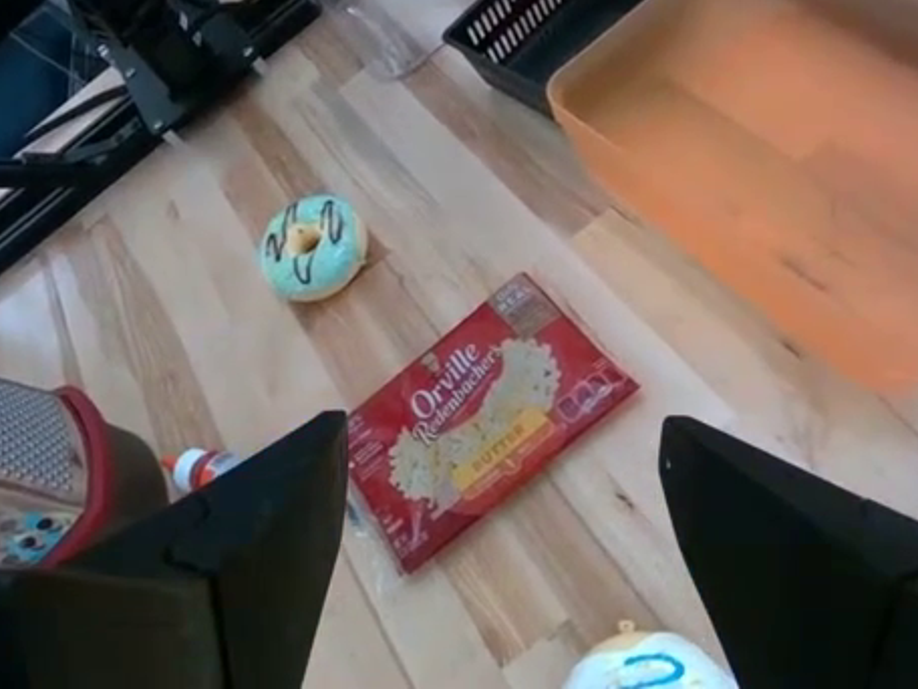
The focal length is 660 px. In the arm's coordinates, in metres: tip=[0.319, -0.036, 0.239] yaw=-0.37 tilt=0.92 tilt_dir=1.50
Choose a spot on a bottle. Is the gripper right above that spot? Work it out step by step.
Bottle: pixel (184, 466)
Going straight down, the gripper lands at: (654, 602)
Gap right in the picture ≈ -0.275 m
Gap up in the picture ≈ 0.086 m
Picture right, in the arm's axes = (cos(yaw), sin(yaw)) = (cos(-0.37), sin(-0.37)) = (0.932, -0.362)
Picture up, in the arm's axes = (-sin(yaw), cos(yaw)) = (0.362, 0.932)
Move = gap right * picture right + gap up * picture up = -0.275 * (0.932, -0.362) + 0.086 * (0.362, 0.932) = (-0.225, 0.180) m
Target = tip + move = (0.319, -0.036) + (-0.225, 0.180) = (0.094, 0.144) m
Distance to move = sqrt((-0.225)^2 + 0.180^2) = 0.288 m
Lined up (within 0.02 m)? 0.288 >= 0.02, so no
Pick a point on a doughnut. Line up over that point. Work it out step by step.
Doughnut: pixel (313, 254)
Going straight down, the gripper lands at: (654, 602)
Gap right in the picture ≈ -0.193 m
Gap up in the picture ≈ 0.227 m
Picture right, in the arm's axes = (cos(yaw), sin(yaw)) = (cos(-0.37), sin(-0.37)) = (0.932, -0.362)
Picture up, in the arm's axes = (-sin(yaw), cos(yaw)) = (0.362, 0.932)
Move = gap right * picture right + gap up * picture up = -0.193 * (0.932, -0.362) + 0.227 * (0.362, 0.932) = (-0.098, 0.281) m
Target = tip + move = (0.319, -0.036) + (-0.098, 0.281) = (0.221, 0.245) m
Distance to move = sqrt((-0.098)^2 + 0.281^2) = 0.298 m
Lined up to begin with (within 0.02 m)? 0.298 >= 0.02, so no
